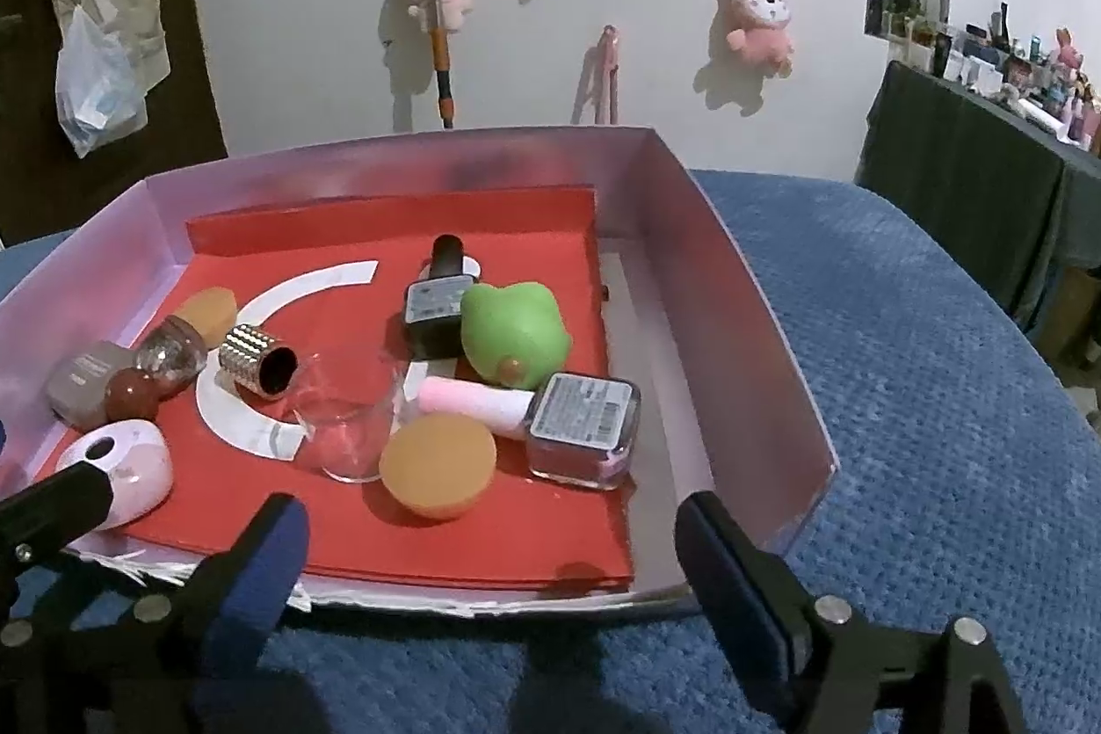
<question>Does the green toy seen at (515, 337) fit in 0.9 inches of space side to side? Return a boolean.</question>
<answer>False</answer>
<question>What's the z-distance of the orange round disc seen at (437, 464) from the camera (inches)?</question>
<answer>7</answer>
